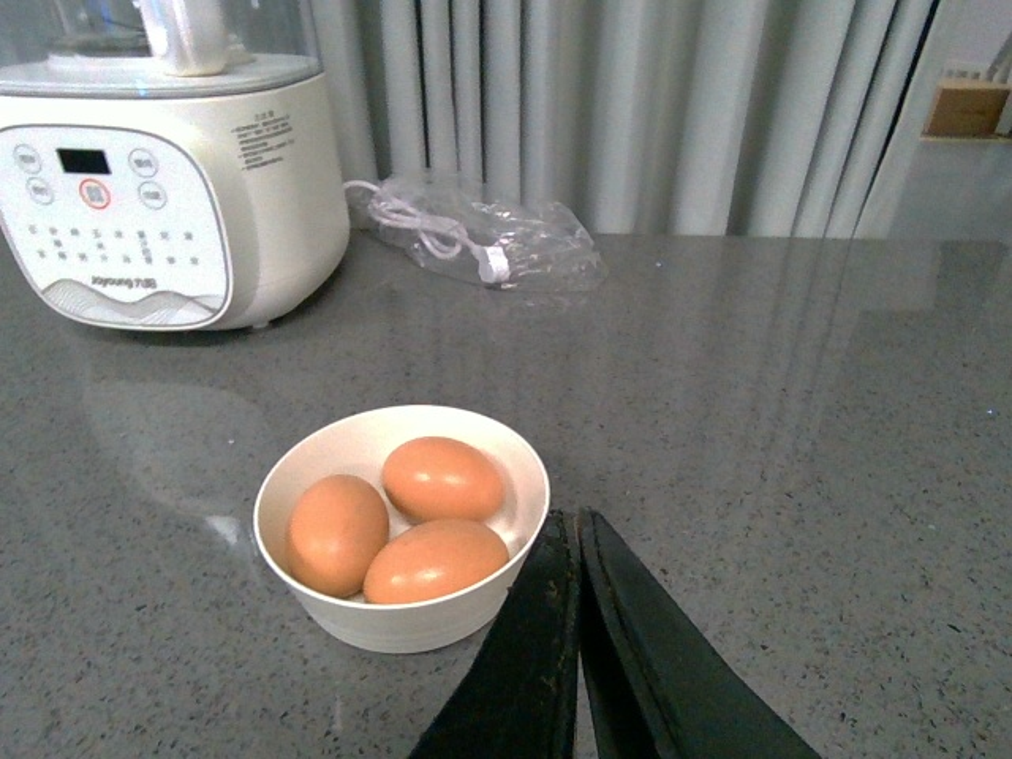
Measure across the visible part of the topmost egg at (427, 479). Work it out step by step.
Actual span ~ 5.4 cm
Edges: (383, 479), (502, 479)
Apparent span = 502 - 383 = 119 px
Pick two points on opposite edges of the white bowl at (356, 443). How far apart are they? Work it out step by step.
Actual span ~ 11.5 cm
Edges: (336, 635), (450, 408)
Apparent span = sqrt((450 - 336)**2 + (635 - 408)**2) = 254 px
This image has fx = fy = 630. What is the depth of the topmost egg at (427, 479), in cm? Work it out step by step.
Depth = focal length * actual span / apparent span = 630 * 5.4 / 119 = 28.6 cm
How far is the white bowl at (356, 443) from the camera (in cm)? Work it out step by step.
Depth = focal length * actual span / apparent span = 630 * 11.5 / 254 = 28.5 cm
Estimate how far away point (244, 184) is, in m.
0.396
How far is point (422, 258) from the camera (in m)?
0.582
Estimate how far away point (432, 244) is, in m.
0.581
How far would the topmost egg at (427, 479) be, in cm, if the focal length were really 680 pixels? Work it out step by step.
Depth = focal length * actual span / apparent span = 680 * 5.4 / 119 = 30.9 cm
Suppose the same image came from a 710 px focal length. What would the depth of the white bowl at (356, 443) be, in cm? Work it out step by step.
Depth = focal length * actual span / apparent span = 710 * 11.5 / 254 = 32.1 cm
